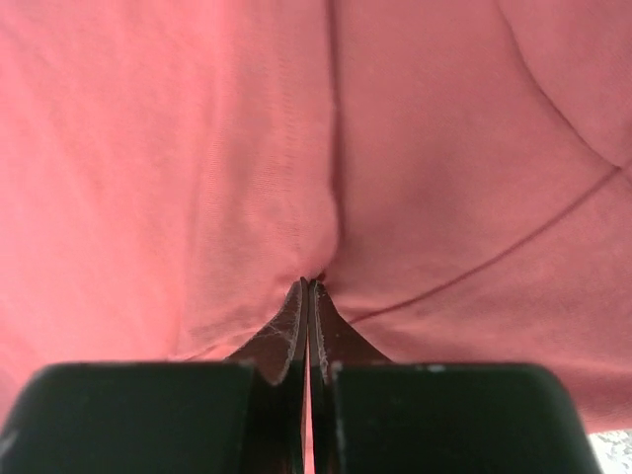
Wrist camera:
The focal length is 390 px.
I want to know how far the spot at column 440, row 177 is from the camera. Report lengths in centimetres. No need to be exact. Say it as you would aloud.

thirteen centimetres

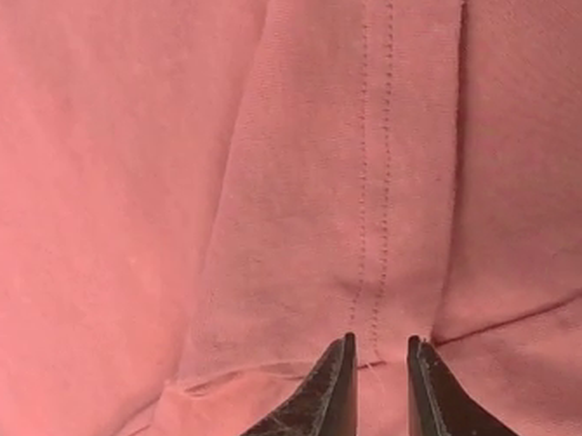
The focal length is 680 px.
I want to know how far the spot at column 18, row 289 is from the camera. Report lengths in centimetres. No need to be exact. Say it as you would aloud.

twenty-seven centimetres

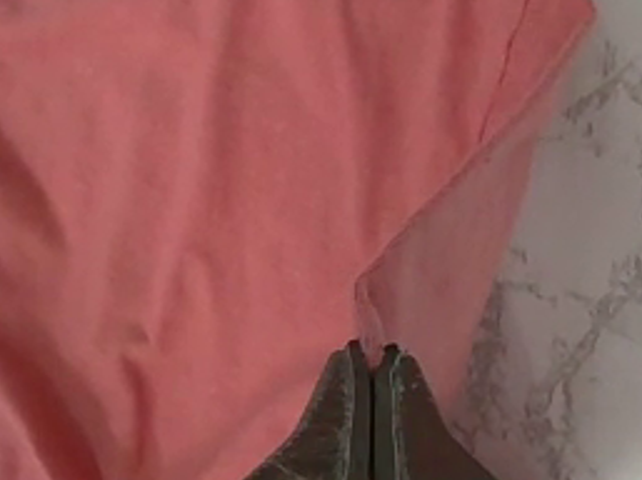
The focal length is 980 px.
I want to know how far the spot at column 196, row 76 is from the camera. Report lengths in centimetres. No need to be exact. Say it as you would aloud.

thirty-four centimetres

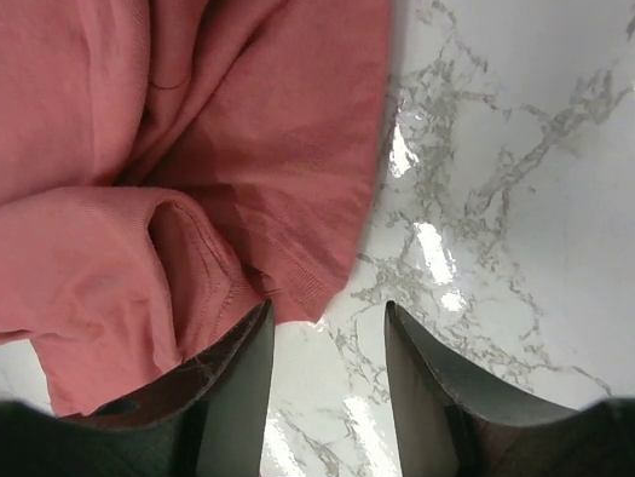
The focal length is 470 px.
I want to know how far the spot at column 115, row 207 is from the camera. Report lengths in centimetres. No need to be exact. Say it as you would aloud.

seventeen centimetres

